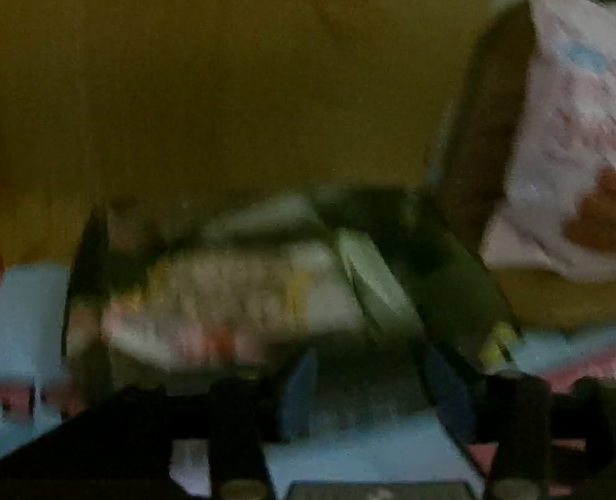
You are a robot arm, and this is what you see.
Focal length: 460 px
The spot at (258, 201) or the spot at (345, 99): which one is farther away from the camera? The spot at (345, 99).
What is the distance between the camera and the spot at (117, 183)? 0.321 m.
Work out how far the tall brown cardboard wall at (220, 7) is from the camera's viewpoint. 0.256 m.
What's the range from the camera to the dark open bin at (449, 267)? 0.235 m.
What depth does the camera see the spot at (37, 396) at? 0.229 m.
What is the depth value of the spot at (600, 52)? 0.271 m.
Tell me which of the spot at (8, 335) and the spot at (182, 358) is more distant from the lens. The spot at (8, 335).
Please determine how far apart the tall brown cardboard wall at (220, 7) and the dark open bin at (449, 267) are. 0.209 m.
